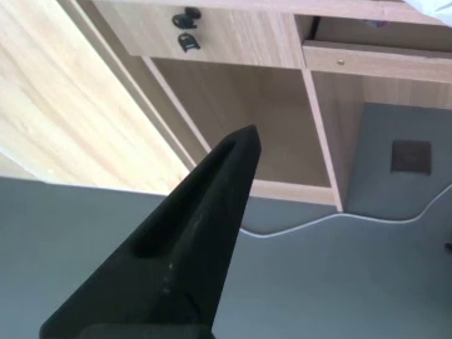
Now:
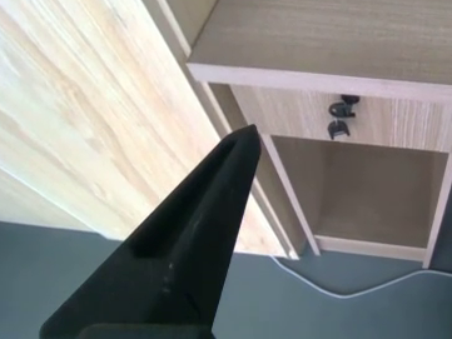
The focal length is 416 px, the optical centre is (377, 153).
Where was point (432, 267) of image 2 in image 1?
[346, 210]
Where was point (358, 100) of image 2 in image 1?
[201, 14]
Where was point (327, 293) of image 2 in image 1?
[249, 233]
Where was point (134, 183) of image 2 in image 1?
[47, 112]
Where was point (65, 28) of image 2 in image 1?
out of view
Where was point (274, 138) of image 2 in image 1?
[155, 60]
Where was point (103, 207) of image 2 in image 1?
[31, 144]
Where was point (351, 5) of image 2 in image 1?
out of view
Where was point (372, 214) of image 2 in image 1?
[288, 159]
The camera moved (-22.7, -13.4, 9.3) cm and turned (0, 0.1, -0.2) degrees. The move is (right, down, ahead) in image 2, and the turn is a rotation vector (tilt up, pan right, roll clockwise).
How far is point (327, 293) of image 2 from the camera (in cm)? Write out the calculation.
In image 1: (249, 233)
Lens distortion: small
With the camera's turn undone = (249, 233) rotated by (0, -0.1, 0.2) degrees = (248, 233)
Disparity in x = 248 − 327 = -79 px
Pixels from centre = 248 − 377 = -129 px
Depth = (focal length × move right − pixels from centre × move ahead) / disparity = (416 × (-22.7) − (-129) × 9.3) / (-79) = (-9443.2 − (-1199.7)) / (-79) = -8243.5 / (-79) = 104.3 cm
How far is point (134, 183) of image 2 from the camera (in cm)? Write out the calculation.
In image 1: (47, 112)
Lens distortion: small
With the camera's turn undone = (47, 112) rotated by (0, -0.1, 0.2) degrees = (46, 111)
Disparity in x = 46 − 134 = -88 px
Pixels from centre = 46 − 377 = -331 px
Depth = (focal length × move right − pixels from centre × move ahead) / disparity = (416 × (-22.7) − (-331) × 9.3) / (-88) = (-9443.2 − (-3078.3)) / (-88) = -6364.9 / (-88) = 72.3 cm
